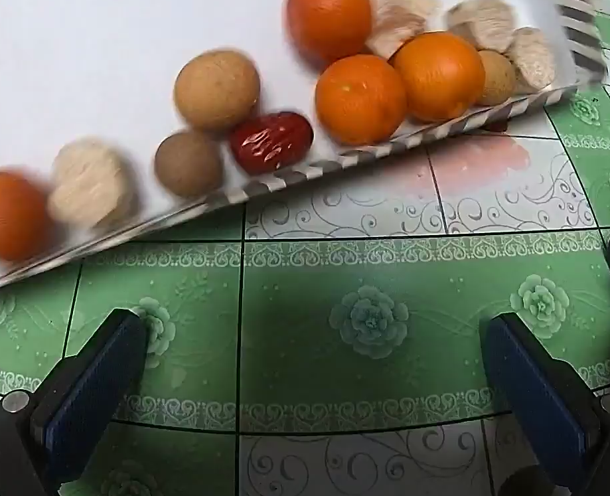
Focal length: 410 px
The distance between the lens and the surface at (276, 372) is 11.1 cm.
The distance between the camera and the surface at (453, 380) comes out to 10.8 cm.
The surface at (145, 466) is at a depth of 9.6 cm.
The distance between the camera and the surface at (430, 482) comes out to 9.3 cm.
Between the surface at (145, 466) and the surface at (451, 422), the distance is 8.4 cm.
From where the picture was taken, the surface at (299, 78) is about 13.2 cm away.
